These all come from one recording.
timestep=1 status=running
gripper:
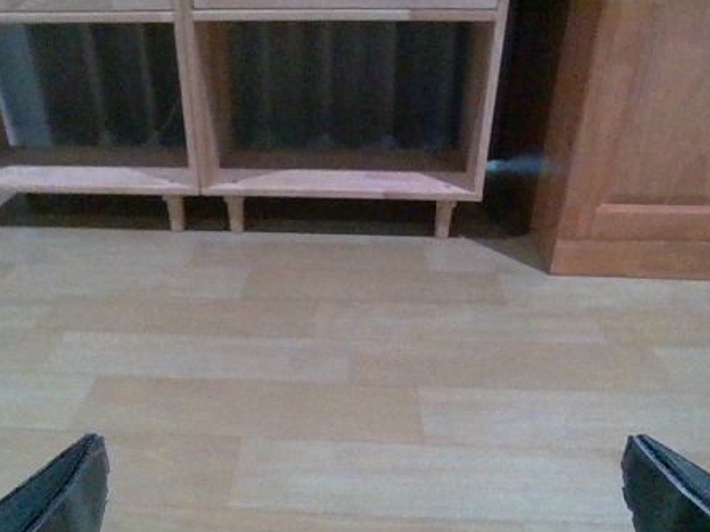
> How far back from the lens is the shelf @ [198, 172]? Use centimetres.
approximately 137.3 cm
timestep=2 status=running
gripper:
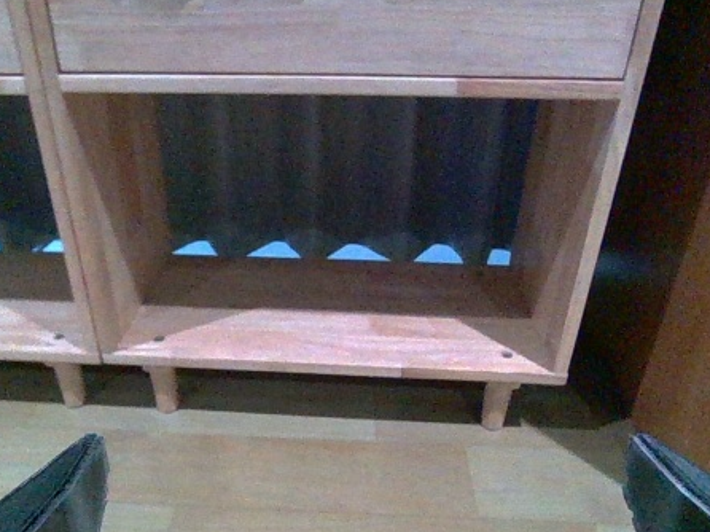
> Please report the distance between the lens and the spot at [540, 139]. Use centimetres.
approximately 88.7 cm
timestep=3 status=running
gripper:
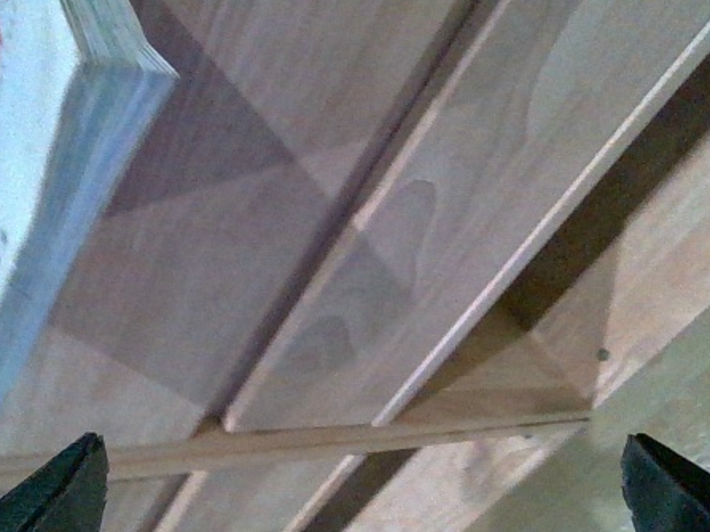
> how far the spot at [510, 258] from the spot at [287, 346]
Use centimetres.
approximately 17.3 cm
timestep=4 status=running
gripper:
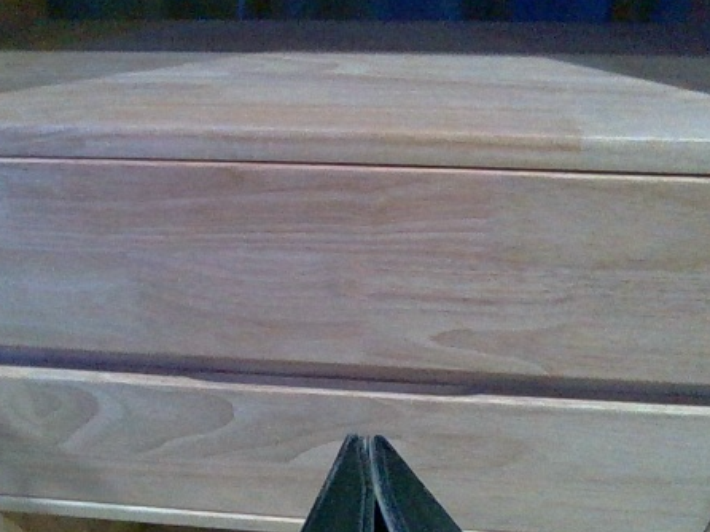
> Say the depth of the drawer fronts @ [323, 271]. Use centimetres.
approximately 35.5 cm
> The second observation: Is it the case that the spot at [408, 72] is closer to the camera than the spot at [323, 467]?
yes
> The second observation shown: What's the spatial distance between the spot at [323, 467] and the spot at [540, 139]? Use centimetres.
approximately 52.2 cm
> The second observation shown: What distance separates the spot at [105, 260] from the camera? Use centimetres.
approximately 79.7 cm
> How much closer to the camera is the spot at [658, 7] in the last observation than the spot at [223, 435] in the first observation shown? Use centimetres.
19.3 cm
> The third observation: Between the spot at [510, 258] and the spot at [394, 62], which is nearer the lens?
the spot at [394, 62]
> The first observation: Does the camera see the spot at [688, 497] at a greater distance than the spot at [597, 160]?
no
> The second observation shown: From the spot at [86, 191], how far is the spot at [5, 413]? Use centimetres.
approximately 34.0 cm
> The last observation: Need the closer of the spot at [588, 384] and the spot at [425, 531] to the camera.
the spot at [425, 531]
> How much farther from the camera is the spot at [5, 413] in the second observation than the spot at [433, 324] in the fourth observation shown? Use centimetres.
43.9 cm
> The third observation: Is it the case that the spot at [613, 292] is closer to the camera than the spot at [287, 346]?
no
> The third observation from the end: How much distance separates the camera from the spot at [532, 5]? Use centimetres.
approximately 59.1 cm
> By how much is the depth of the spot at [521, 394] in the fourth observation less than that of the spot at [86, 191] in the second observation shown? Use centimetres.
31.0 cm
